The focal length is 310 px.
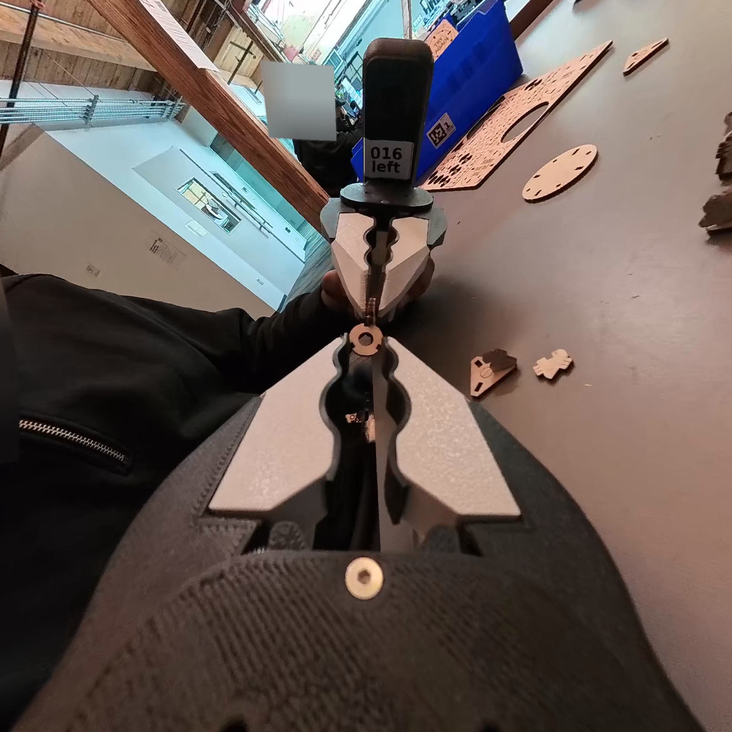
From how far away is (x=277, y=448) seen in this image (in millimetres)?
78

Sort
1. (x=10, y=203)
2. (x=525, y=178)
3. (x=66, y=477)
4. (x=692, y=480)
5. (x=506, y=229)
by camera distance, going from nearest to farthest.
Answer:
(x=692, y=480)
(x=66, y=477)
(x=506, y=229)
(x=525, y=178)
(x=10, y=203)

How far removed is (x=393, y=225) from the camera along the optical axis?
20.7cm

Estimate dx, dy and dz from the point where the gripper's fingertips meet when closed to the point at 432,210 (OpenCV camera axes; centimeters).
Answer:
(5.1, -10.4, 8.0)

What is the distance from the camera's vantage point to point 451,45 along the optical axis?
433mm

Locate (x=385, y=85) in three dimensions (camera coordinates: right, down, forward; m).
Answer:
(0.012, -0.181, 0.198)

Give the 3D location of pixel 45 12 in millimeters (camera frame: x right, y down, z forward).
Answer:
(-3146, -3468, 3016)

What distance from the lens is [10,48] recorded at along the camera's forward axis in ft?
9.581

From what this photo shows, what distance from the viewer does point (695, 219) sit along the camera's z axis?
0.147 meters

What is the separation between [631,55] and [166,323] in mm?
534

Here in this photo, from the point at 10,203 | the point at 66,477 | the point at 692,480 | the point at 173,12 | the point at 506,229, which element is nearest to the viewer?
the point at 692,480

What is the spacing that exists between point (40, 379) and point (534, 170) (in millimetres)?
445

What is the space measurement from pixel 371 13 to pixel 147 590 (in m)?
7.137

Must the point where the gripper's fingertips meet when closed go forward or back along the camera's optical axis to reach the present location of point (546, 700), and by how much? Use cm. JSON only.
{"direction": "back", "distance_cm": 11.4}

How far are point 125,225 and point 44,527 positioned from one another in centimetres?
471.5

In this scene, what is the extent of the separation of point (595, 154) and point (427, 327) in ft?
0.565

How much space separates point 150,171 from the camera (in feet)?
13.097

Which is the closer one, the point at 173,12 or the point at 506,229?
the point at 506,229

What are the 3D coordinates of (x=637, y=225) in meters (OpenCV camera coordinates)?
(0.148, -0.077, 0.168)

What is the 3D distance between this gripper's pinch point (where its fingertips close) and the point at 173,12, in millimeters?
6921

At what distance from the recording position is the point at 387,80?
0.196 meters

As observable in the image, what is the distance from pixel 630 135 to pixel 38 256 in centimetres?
551.2

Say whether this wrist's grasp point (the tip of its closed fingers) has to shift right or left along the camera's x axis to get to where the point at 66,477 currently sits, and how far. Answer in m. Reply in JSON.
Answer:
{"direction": "left", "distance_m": 0.201}

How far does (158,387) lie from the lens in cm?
28.1

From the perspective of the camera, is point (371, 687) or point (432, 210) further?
point (432, 210)

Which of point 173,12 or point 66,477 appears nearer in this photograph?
point 66,477

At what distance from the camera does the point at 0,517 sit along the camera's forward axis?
0.180 m
